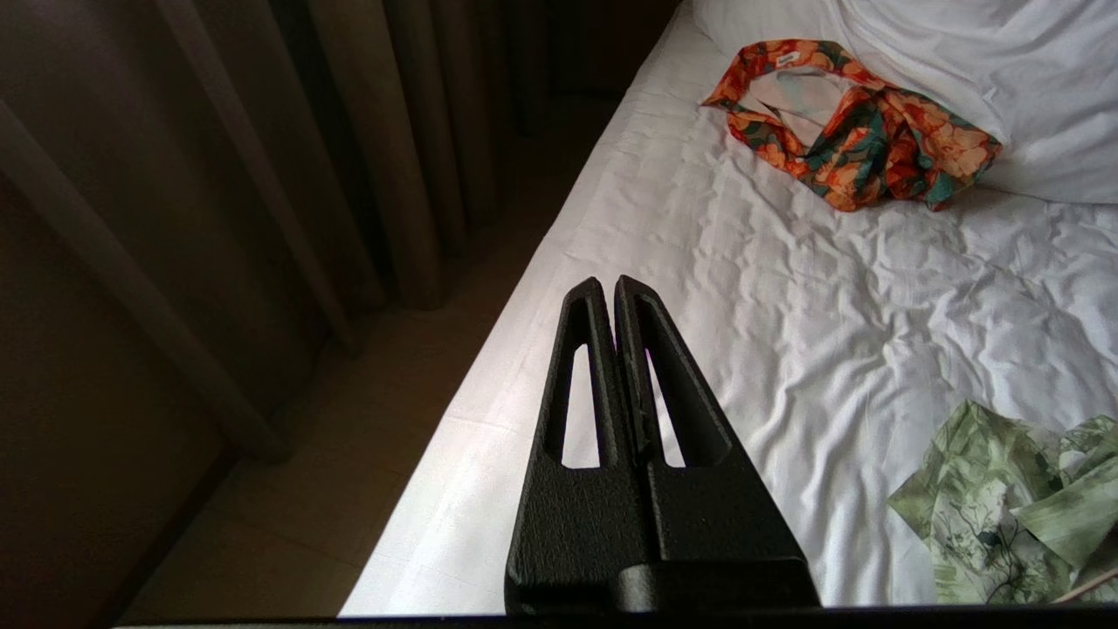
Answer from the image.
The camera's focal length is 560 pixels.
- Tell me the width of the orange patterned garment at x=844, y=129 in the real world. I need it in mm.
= 200
